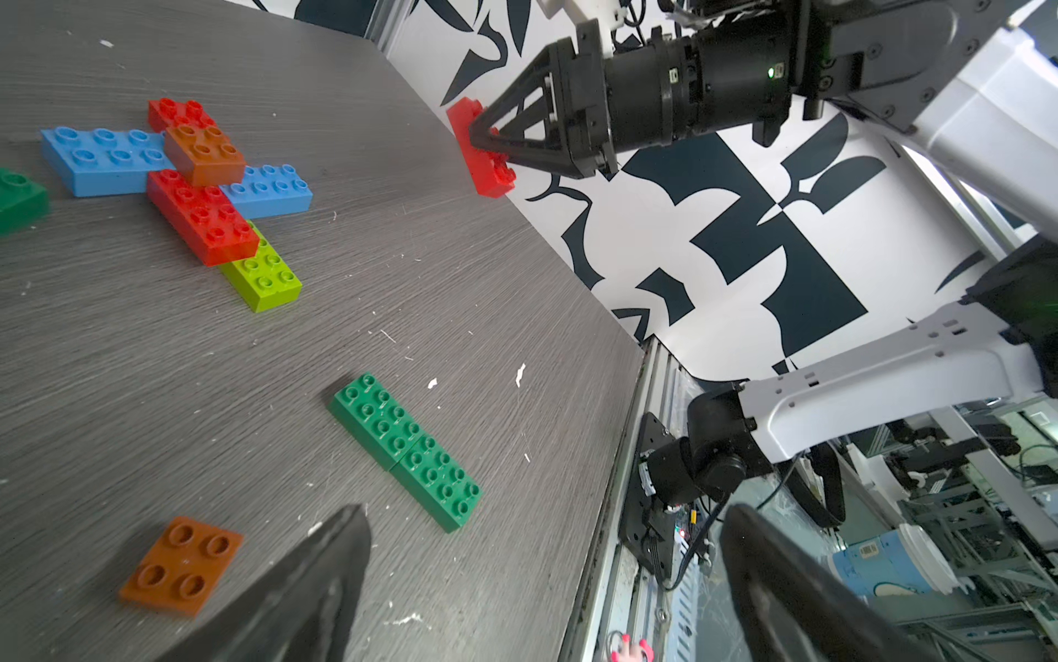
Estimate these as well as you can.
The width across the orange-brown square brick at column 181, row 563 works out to 3.3 centimeters.
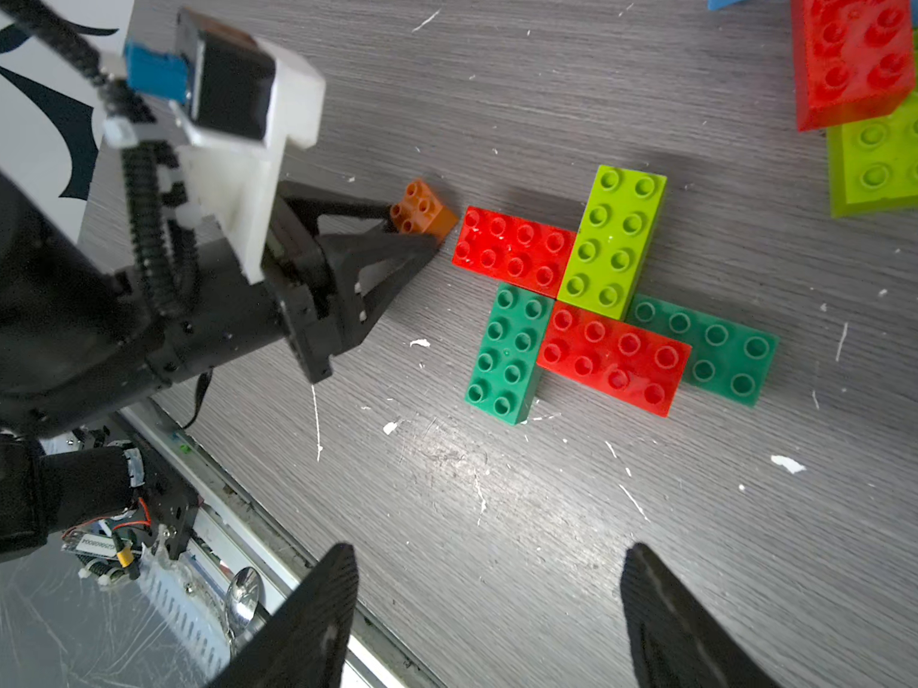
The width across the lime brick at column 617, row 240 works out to 3.2 centimeters.
